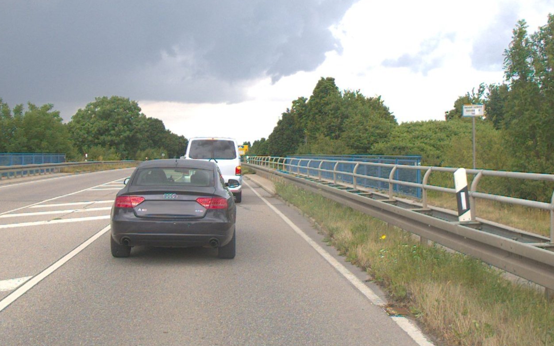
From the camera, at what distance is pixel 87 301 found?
7291 mm

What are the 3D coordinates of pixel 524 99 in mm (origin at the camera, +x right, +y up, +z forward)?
(6300, 1800, 18659)

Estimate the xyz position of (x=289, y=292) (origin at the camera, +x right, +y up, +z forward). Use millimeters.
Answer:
(134, -1266, 8032)

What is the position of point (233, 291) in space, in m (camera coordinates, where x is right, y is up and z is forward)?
(-0.49, -1.27, 8.04)

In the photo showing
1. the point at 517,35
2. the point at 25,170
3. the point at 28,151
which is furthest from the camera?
the point at 28,151

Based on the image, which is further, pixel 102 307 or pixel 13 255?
pixel 13 255

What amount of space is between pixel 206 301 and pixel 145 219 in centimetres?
238

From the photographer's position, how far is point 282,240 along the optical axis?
500 inches

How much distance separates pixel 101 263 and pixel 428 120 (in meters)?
50.8

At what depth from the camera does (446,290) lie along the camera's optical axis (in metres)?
7.19

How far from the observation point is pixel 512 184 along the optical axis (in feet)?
63.3

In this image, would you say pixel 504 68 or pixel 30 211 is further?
pixel 504 68

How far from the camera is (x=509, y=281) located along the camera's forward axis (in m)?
6.92

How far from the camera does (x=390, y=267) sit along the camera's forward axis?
8.35 m

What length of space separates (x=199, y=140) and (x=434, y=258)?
14.0 meters

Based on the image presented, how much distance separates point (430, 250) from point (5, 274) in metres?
5.27

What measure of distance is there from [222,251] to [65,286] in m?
2.84

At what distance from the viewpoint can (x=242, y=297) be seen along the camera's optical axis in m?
7.76

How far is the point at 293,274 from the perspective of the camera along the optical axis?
9298 mm

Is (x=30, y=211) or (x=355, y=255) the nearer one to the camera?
(x=355, y=255)

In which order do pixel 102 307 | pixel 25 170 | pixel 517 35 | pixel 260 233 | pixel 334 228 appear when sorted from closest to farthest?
pixel 102 307, pixel 334 228, pixel 260 233, pixel 517 35, pixel 25 170

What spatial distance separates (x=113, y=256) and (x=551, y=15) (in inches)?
530

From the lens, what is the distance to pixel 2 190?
26755 millimetres
